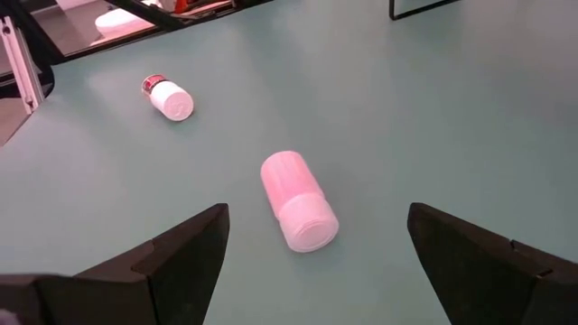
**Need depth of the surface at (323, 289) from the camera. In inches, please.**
6.4 in.

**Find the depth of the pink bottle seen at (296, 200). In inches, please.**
6.7 in.

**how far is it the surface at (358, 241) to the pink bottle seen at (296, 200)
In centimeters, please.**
4.6 cm.

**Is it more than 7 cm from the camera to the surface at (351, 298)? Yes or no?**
Yes.

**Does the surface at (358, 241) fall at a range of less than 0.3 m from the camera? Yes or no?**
Yes.

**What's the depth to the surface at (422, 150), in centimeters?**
21.8 cm.

